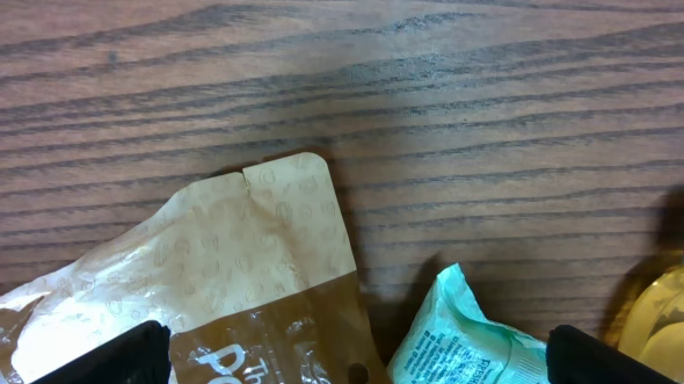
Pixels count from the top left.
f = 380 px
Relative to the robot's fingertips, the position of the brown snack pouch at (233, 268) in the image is higher.
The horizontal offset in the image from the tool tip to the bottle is 10cm right.
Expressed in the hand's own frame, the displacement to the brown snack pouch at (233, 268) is 4cm left, 1cm up and 2cm forward.
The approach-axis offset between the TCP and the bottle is 2cm.
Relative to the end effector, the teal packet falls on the right.
